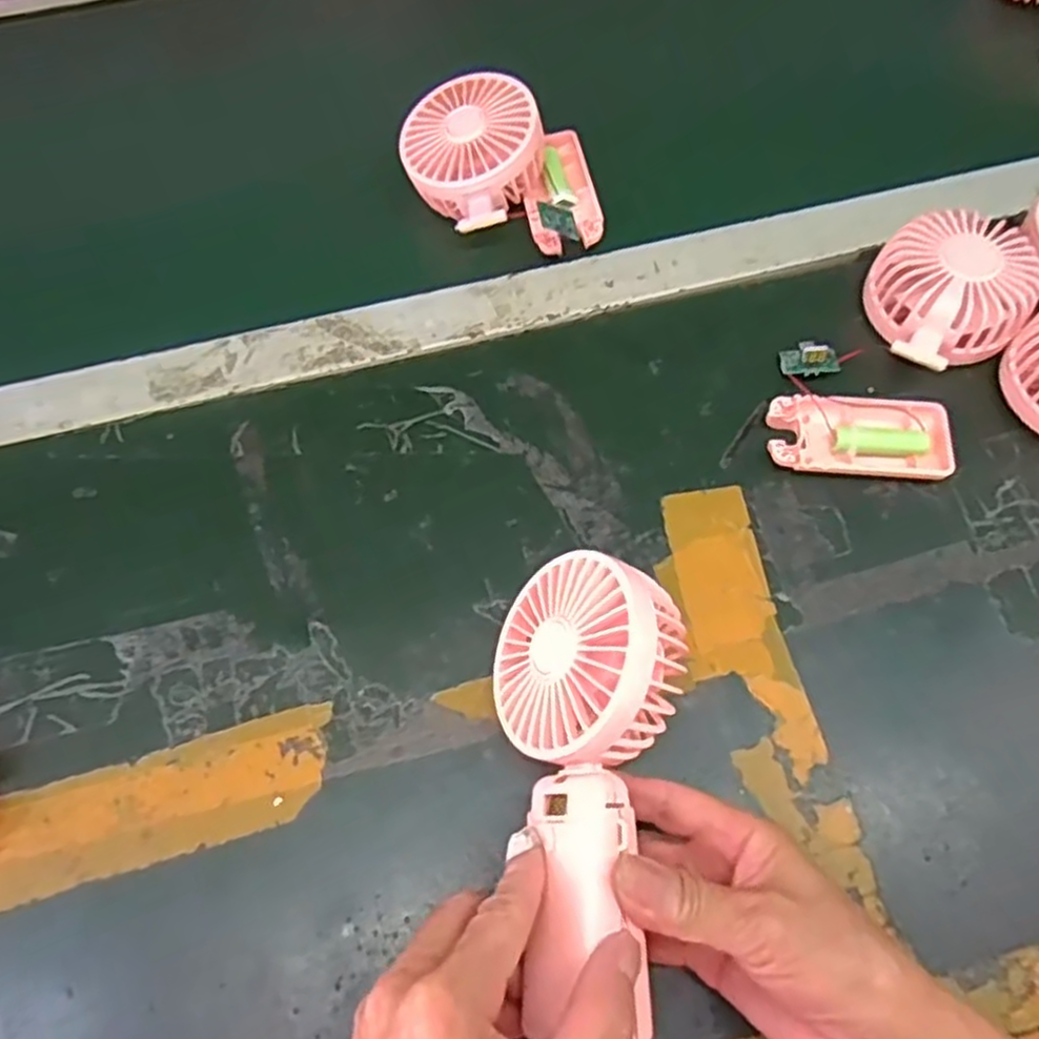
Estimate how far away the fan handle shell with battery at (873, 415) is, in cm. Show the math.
Edges: (766, 424), (951, 435)
Physical size ≈ 10.2 cm
Apparent size = √((951 − 766)² + (435 − 424)²) = 185 px
Focal length ≈ 790 px
Distance = focal length × physical size ÷ apparent size = 790 × 10.2 ÷ 185 = 43.6 cm
